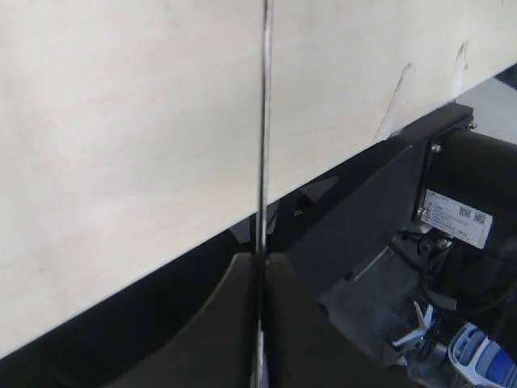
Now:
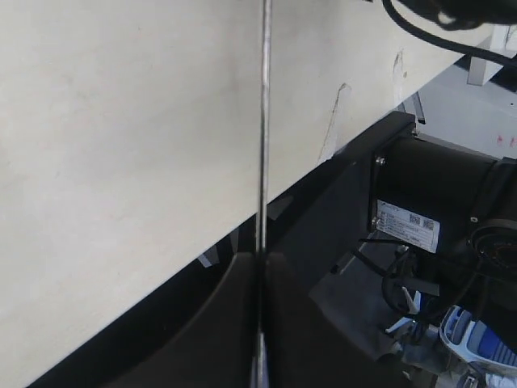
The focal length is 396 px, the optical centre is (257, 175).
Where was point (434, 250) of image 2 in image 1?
[481, 246]
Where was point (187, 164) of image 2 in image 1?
[257, 117]
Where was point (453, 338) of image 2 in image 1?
[462, 358]
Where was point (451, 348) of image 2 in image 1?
[459, 369]
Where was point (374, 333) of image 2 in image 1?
[380, 344]
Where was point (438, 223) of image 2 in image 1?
[491, 217]
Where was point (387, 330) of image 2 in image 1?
[394, 343]
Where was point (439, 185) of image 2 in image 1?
[498, 178]
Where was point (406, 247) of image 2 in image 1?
[449, 243]
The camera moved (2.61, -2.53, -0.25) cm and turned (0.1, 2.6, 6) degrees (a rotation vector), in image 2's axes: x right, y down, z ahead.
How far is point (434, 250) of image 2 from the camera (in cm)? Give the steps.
Match in image 1: (481, 246)
Lens distortion: small
Without the rotation = (481, 246) rotated by (-0.1, -2.6, -6) degrees = (464, 223)
Disparity in x = 464 - 434 = 30 px
Pixels from centre = 464 - 257 = 207 px
Depth = (focal length · move right - pixels from centre · move ahead) / disparity = (396 · 2.61 - 207 · (-0.25)) / 30 = (1033.56 - (-51.75)) / 30 = 1085.31 / 30 = 36.2 cm
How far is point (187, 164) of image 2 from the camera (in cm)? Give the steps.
Match in image 1: (257, 117)
Lens distortion: small
Without the rotation = (257, 117) rotated by (-0.1, -2.6, -6) degrees = (233, 119)
Disparity in x = 233 - 187 = 46 px
Pixels from centre = 233 - 257 = -24 px
Depth = (focal length · move right - pixels from centre · move ahead) / disparity = (396 · 2.61 - (-24) · (-0.25)) / 46 = (1033.56 - 6) / 46 = 1027.56 / 46 = 22.3 cm
